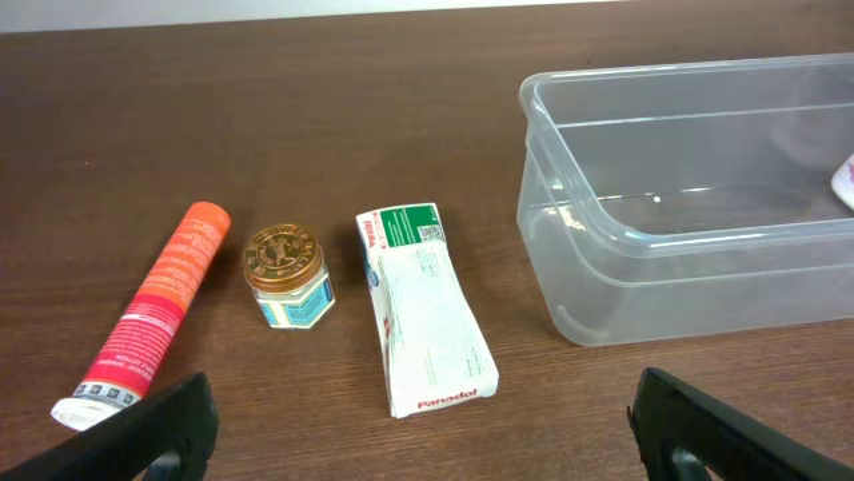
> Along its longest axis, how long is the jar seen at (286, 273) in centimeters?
5.8 cm.
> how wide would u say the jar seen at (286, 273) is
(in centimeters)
3.8 cm.
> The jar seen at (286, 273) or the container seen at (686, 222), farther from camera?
The container.
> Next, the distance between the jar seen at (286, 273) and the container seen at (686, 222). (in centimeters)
27.2 cm.
